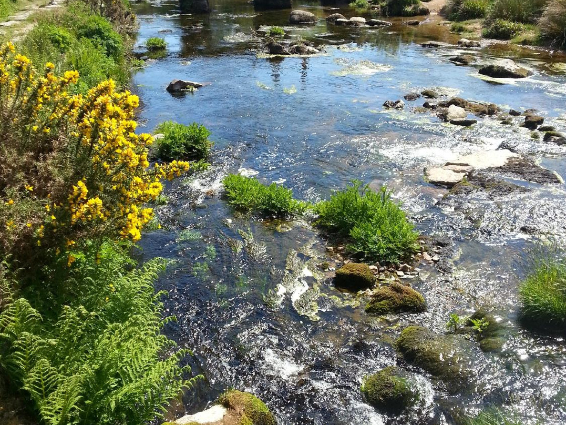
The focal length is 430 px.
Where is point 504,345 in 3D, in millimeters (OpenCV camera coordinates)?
(3102, 1861, 5998)

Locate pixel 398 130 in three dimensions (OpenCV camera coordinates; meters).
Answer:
(3.87, -2.75, 14.33)

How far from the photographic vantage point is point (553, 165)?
1158 centimetres

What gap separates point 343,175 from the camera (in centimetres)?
1149

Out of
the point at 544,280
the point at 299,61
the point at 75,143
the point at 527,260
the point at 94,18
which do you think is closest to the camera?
the point at 75,143

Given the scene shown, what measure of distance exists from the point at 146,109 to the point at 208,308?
36.9 ft

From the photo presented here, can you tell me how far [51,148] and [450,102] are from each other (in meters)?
14.4

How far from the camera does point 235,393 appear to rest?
508 centimetres

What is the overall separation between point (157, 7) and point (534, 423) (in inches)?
1776

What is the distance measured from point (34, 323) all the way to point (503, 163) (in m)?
11.5

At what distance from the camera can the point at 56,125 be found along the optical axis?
543 centimetres

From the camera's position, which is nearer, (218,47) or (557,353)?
(557,353)

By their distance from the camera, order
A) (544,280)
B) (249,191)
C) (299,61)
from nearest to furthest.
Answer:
(544,280) → (249,191) → (299,61)

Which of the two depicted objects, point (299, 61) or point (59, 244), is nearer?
point (59, 244)

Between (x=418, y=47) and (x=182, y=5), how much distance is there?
76.8ft

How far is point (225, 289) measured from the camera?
24.2ft

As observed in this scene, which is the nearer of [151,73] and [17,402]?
[17,402]

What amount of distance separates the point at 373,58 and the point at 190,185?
54.0ft

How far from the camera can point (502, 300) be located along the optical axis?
6.96 metres

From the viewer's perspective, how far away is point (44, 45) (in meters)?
12.5

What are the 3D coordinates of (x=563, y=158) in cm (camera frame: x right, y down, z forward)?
(783, -150, 1193)

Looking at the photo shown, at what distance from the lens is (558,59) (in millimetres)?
21773

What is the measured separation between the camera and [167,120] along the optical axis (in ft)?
48.8
